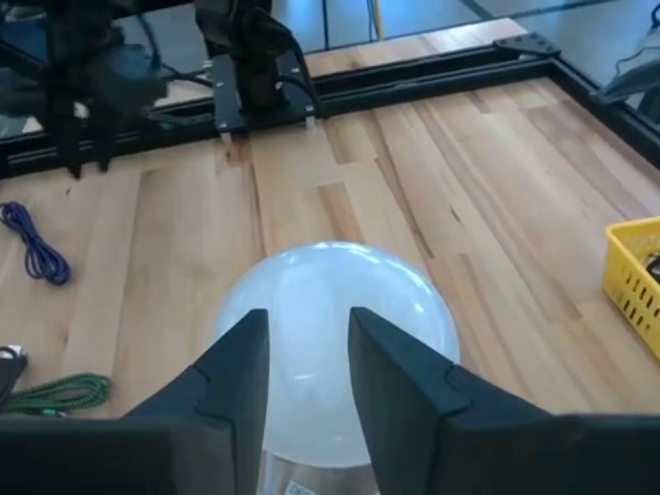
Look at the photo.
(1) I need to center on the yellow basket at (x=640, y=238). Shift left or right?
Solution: right
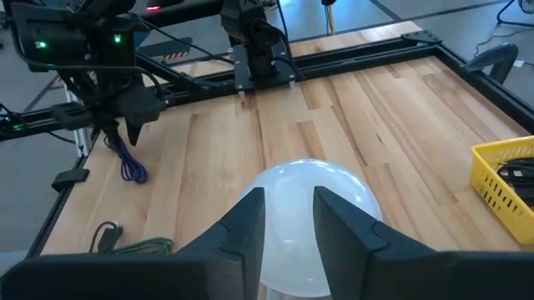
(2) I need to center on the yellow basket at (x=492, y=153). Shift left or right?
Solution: right
